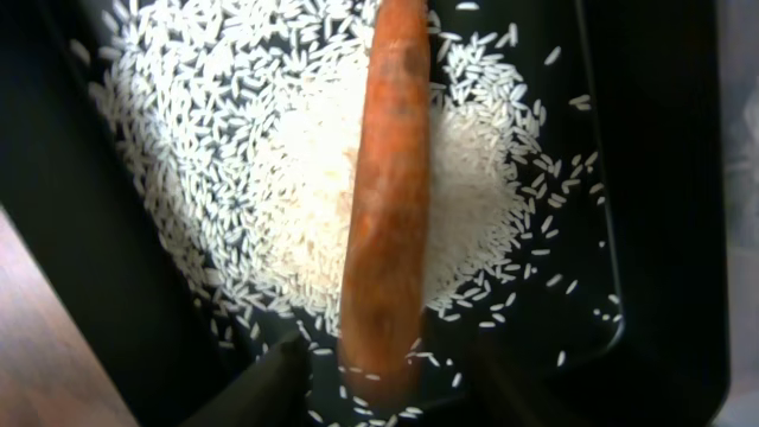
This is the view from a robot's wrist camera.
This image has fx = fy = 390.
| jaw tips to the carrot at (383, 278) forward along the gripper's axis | 34 mm. |
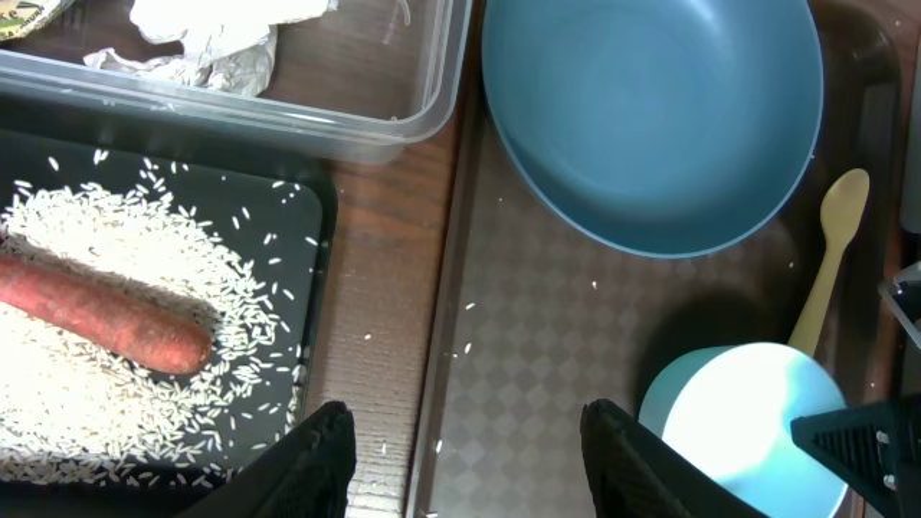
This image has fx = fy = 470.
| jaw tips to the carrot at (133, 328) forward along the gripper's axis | 105 mm. |
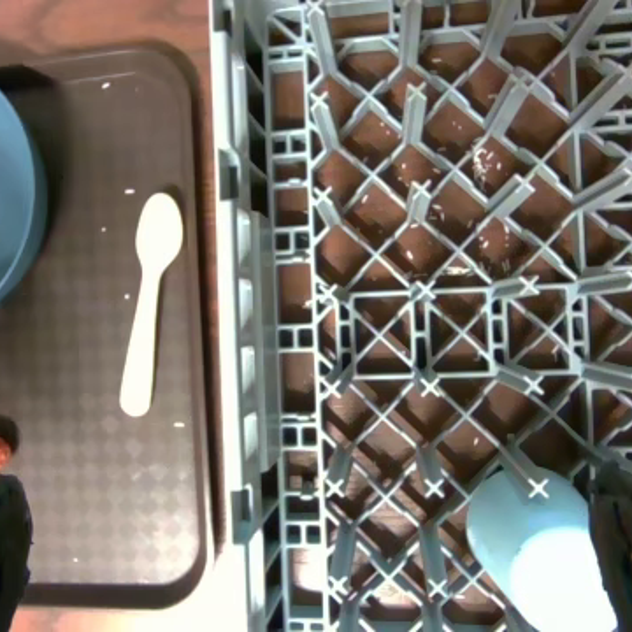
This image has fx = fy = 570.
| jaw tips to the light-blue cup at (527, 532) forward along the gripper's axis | 143 mm. |
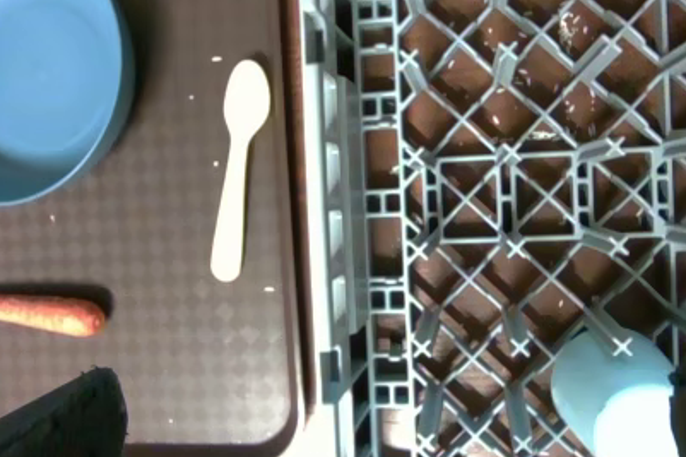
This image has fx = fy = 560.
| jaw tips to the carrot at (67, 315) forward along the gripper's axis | 270 mm. |
